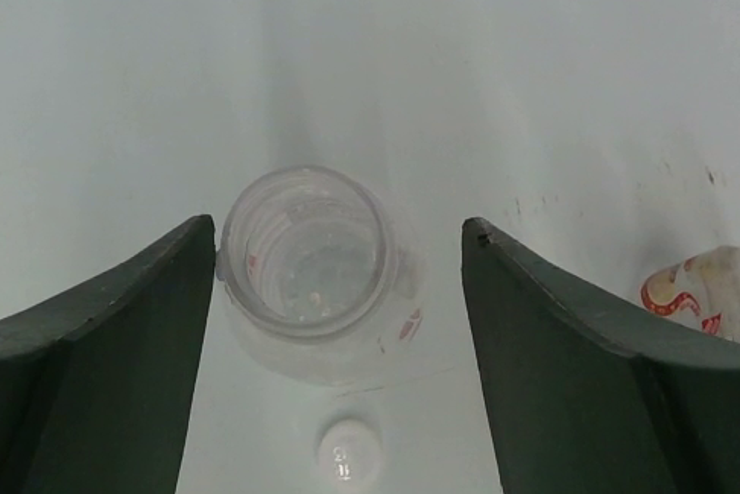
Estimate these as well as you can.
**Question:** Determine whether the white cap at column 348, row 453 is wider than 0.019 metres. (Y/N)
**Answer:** Y

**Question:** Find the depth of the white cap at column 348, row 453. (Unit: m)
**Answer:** 0.293 metres

